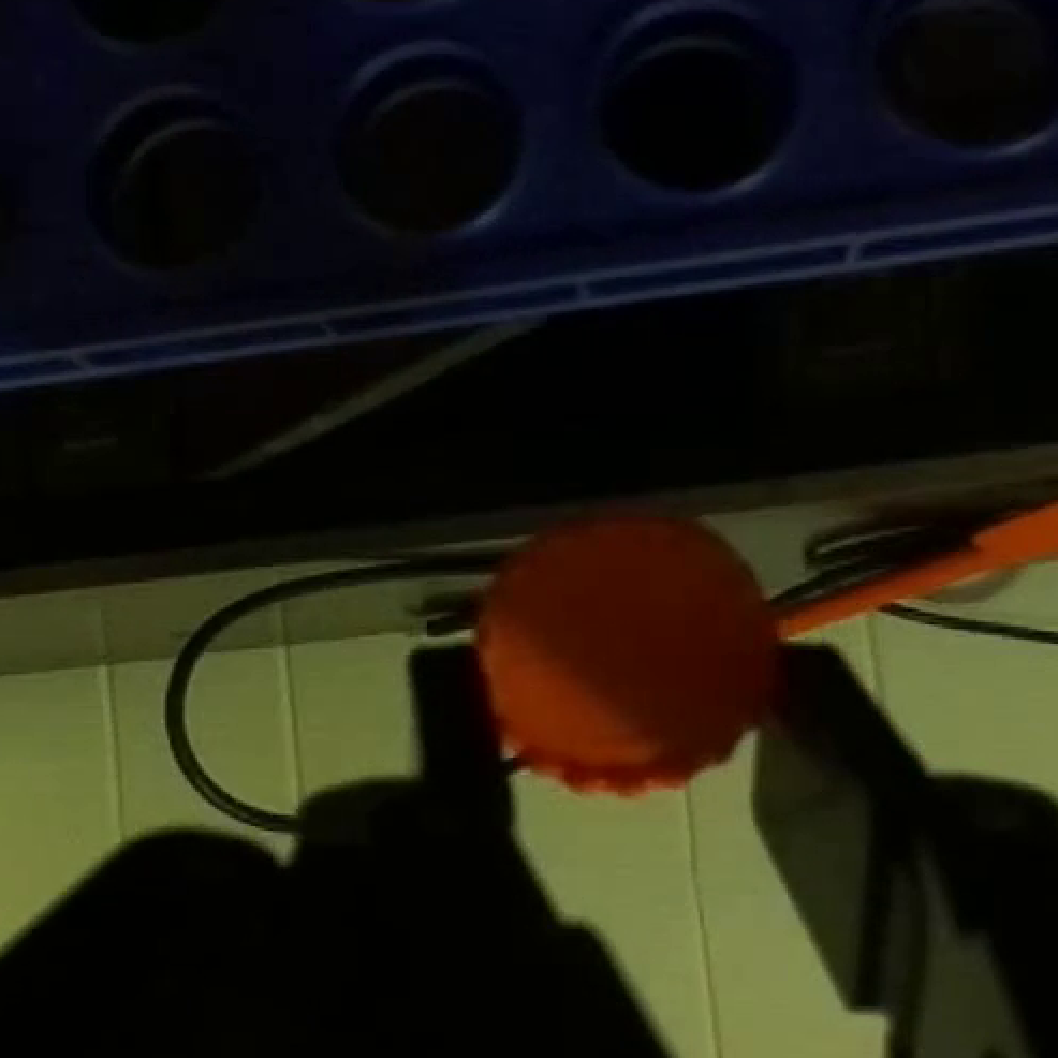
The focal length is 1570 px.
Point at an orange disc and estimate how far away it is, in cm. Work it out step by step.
Position in the image: (623, 627)
Endpoints: (479, 656), (775, 656)
Size in pixels = 775 - 479 = 296 px
Physical size ≈ 2.9 cm
Depth = focal length × physical size / size in pixels = 1570 × 2.9 / 296 = 15.4 cm
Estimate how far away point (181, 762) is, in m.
0.67
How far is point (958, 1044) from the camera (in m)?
0.11
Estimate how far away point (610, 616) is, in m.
0.16
